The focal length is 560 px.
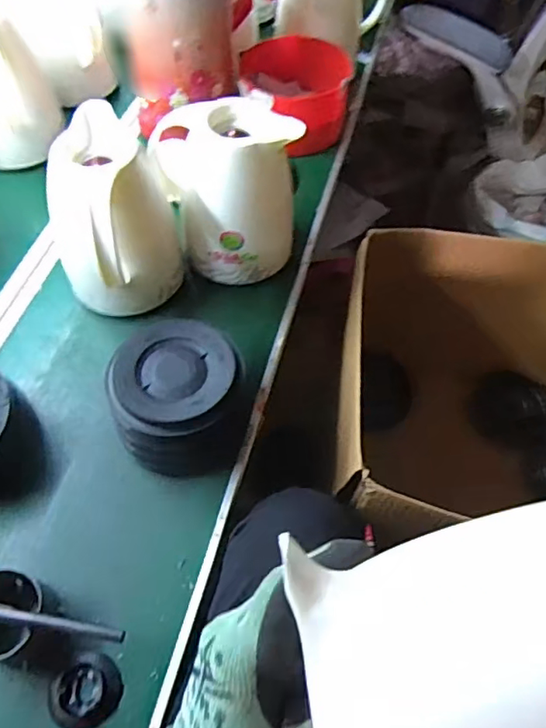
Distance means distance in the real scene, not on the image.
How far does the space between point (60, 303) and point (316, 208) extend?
38.7 centimetres

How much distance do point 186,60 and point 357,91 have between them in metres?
0.357

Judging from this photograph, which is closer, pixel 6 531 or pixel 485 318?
pixel 6 531

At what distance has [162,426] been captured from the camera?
1.764 feet

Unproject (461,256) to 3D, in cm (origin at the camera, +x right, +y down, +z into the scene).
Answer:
(29.5, -16.9, 88.3)

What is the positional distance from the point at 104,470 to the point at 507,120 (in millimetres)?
1210

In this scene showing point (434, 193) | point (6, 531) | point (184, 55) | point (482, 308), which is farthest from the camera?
point (434, 193)

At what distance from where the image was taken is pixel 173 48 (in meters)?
0.764

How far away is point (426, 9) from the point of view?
117.3 cm

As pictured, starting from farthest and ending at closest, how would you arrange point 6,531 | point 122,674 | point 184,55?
1. point 184,55
2. point 6,531
3. point 122,674

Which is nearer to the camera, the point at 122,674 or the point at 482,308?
the point at 122,674

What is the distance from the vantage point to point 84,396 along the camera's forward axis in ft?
2.028

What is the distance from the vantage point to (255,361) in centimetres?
66.6

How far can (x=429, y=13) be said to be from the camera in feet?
3.858

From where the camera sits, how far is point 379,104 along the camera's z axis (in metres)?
1.585

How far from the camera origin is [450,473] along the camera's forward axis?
1.068 metres

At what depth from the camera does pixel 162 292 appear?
0.686 meters

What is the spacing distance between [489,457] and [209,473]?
649 mm

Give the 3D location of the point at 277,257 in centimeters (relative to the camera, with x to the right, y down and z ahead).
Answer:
(0.5, -13.7, 72.0)

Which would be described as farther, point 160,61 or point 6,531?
point 160,61

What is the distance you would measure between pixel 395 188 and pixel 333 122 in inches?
35.62

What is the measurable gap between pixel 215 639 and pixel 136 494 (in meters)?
0.316

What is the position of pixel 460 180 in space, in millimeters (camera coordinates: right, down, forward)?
(567, -555, 1701)
